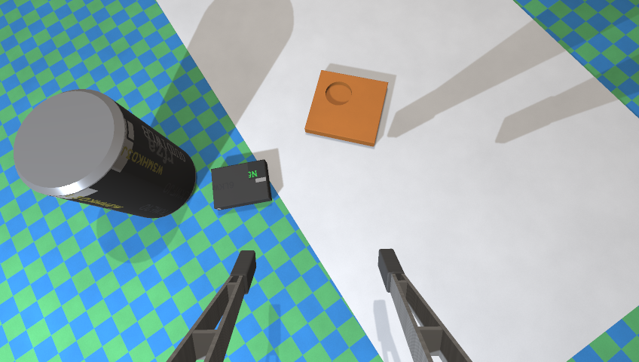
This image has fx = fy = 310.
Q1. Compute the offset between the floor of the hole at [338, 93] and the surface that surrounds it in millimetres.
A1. 4

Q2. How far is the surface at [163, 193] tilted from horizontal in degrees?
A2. 90

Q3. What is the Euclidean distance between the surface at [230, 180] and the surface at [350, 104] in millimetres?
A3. 135

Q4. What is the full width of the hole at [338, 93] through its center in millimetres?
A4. 26

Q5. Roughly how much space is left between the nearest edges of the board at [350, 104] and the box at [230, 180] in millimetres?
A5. 48

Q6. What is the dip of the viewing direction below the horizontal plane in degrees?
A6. 75

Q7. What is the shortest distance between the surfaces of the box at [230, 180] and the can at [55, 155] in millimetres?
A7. 19

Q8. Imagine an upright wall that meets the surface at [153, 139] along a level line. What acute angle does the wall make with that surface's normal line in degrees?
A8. 90

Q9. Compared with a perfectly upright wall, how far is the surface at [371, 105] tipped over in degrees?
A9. 90

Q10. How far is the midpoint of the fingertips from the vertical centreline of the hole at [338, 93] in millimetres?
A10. 159

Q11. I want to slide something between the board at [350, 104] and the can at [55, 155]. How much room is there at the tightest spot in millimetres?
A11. 113

